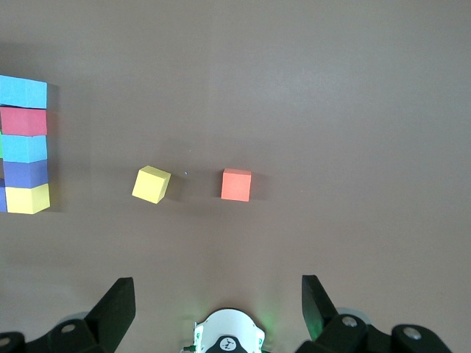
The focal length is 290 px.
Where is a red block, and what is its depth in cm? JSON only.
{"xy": [22, 121], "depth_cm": 61.4}
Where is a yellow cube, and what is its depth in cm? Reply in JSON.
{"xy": [151, 185], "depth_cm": 63.2}
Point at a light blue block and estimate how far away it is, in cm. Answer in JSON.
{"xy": [20, 148], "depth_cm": 62.5}
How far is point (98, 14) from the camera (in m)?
0.619
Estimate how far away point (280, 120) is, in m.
0.652
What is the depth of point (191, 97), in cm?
64.8
